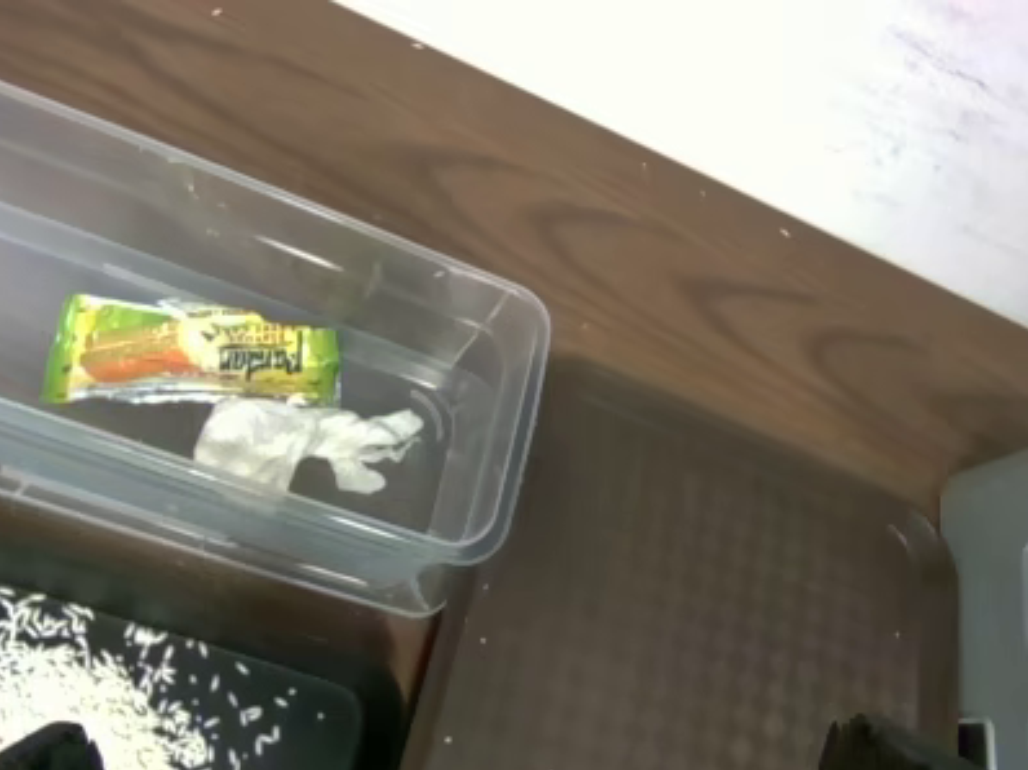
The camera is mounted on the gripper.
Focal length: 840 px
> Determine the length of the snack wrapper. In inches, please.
5.2 in
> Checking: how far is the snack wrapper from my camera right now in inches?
15.8 in
